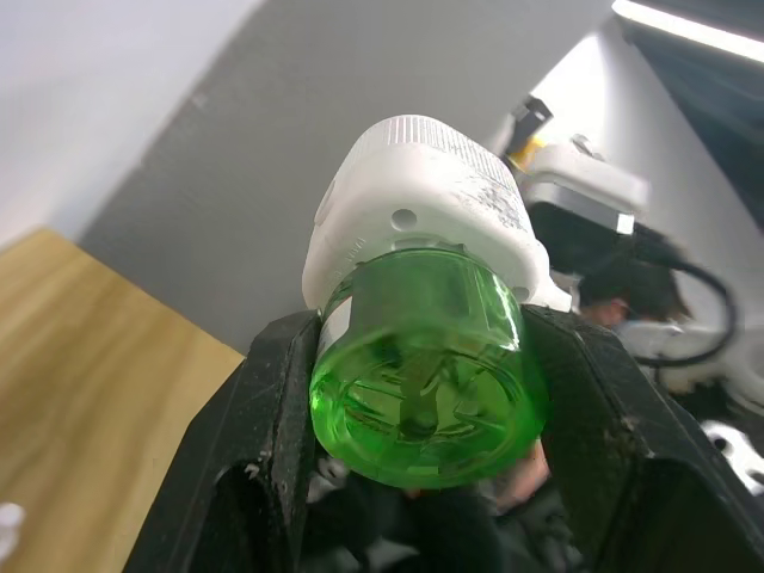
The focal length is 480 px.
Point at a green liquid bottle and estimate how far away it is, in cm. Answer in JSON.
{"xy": [427, 393], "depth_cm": 8.2}
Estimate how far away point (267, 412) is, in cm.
6.3
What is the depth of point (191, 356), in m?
0.51
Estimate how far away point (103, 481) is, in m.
0.33
